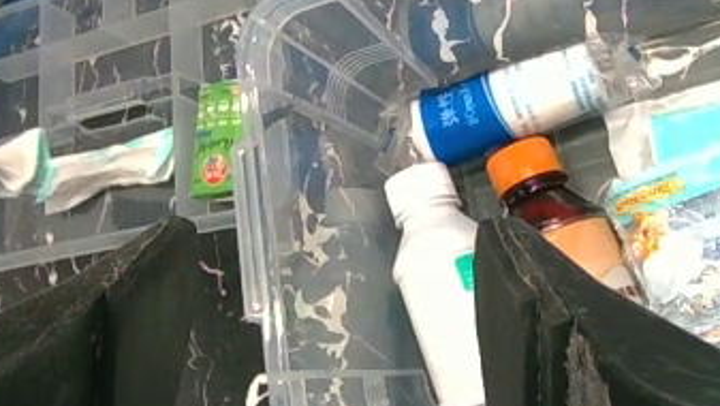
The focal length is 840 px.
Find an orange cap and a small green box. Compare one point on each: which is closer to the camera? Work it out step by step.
Orange cap: at (533, 157), depth ≈ 33.7 cm
Small green box: at (218, 99), depth ≈ 41.8 cm
Compare the depths: 33.7 < 41.8
Closer: orange cap
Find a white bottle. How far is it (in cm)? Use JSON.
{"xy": [432, 270], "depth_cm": 33.2}
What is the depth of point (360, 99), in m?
0.358
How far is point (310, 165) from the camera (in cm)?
31.3
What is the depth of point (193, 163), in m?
0.445
